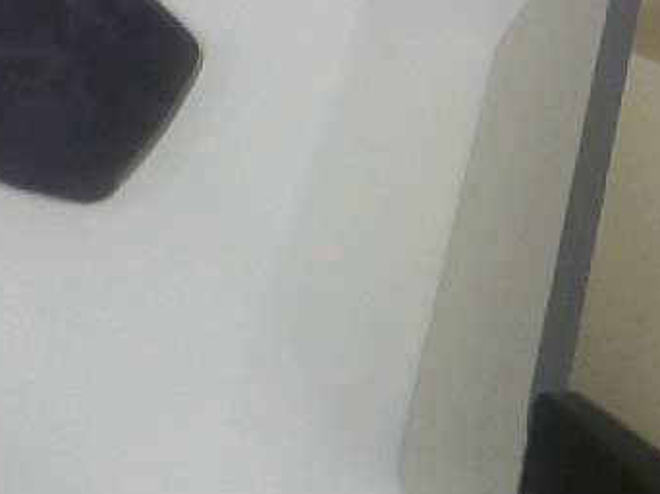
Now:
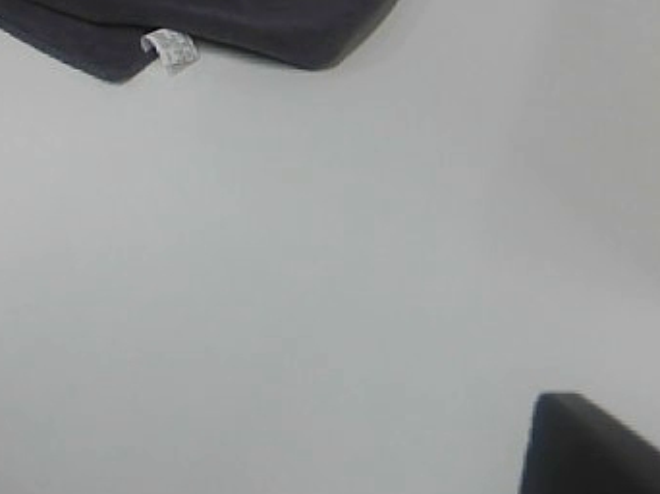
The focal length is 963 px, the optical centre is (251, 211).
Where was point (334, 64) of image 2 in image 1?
[111, 195]
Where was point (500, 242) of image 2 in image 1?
[244, 429]
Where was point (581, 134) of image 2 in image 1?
[338, 292]
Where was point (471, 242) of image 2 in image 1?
[218, 430]
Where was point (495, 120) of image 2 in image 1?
[259, 275]
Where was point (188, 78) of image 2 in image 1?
out of view
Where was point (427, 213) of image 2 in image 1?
[181, 396]
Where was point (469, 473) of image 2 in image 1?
out of view
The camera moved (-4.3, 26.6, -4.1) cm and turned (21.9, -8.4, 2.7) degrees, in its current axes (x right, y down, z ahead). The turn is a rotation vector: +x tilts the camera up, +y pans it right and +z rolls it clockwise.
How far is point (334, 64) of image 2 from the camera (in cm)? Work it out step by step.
In image 1: (111, 195)
Lens distortion: small
Without the rotation = (111, 195) rotated by (-21.9, 8.4, -2.7) degrees = (259, 582)
Disparity in y = 582 - 64 = 518 px
Pixels from centre = 582 - 211 = 371 px
Depth = (focal length * move down - pixels from centre * move ahead) / disparity = (963 * 26.6 - 371 * (-4.1)) / 518 = (25615.8 - (-1521.1)) / 518 = 27136.9 / 518 = 52.4 cm
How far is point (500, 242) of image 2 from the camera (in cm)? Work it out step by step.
In image 1: (244, 429)
Lens distortion: small
Without the rotation = (244, 429) rotated by (-21.9, 8.4, -2.7) degrees = (422, 879)
Disparity in y = 879 - 242 = 637 px
Pixels from centre = 879 - 211 = 668 px
Depth = (focal length * move down - pixels from centre * move ahead) / disparity = (963 * 26.6 - 668 * (-4.1)) / 637 = (25615.8 - (-2738.8)) / 637 = 28354.6 / 637 = 44.5 cm
